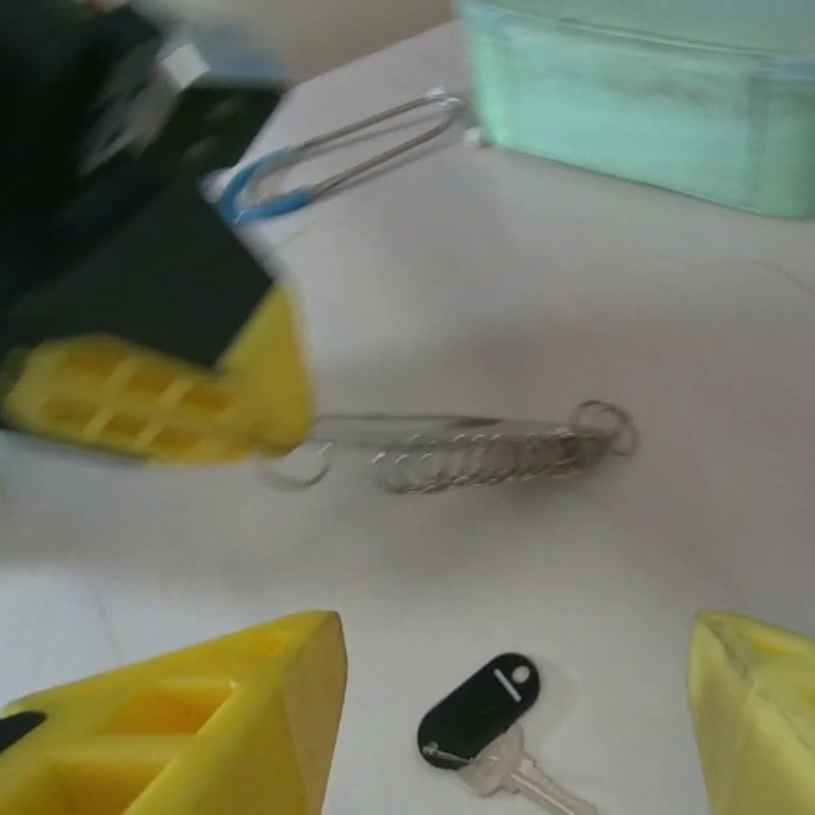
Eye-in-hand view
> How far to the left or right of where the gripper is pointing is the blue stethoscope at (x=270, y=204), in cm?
16.1 centimeters left
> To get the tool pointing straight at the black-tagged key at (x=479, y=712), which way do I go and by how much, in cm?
1.2 centimeters left, then 12.6 centimeters down
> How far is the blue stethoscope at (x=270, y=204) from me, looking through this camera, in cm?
roughly 43.8 centimeters
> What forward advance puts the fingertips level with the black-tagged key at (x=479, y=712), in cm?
roughly 8.9 centimeters
